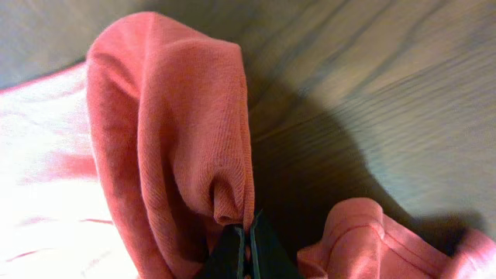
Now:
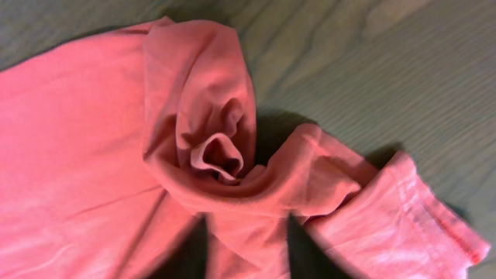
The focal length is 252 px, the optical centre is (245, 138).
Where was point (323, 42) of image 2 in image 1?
[425, 41]
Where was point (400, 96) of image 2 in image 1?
out of view
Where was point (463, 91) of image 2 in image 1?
out of view
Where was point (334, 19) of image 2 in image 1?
[445, 13]
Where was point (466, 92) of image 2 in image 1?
out of view
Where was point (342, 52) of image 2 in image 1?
[449, 54]
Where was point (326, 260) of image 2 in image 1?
on the gripper
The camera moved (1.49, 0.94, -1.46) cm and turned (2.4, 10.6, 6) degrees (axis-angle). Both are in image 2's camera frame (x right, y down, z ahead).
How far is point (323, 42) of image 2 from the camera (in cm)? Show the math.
Same point in image 1: (425, 41)
Lens distortion: small
Without the rotation = (425, 41) rotated by (-2.4, -10.6, -6) degrees = (351, 48)
Parallax in x = 351 - 323 = 28 px
Pixels from centre = 351 - 245 = 106 px
Depth = (focal length * move right - pixels from centre * move ahead) / parallax = (252 * 1.49 - 106 * (-1.46)) / 28 = (375.48 - (-154.76)) / 28 = 530.24 / 28 = 18.9 cm
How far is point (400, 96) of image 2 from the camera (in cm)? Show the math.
Same point in image 1: out of view, so can't triangulate
Estimated depth: about 18.8 cm
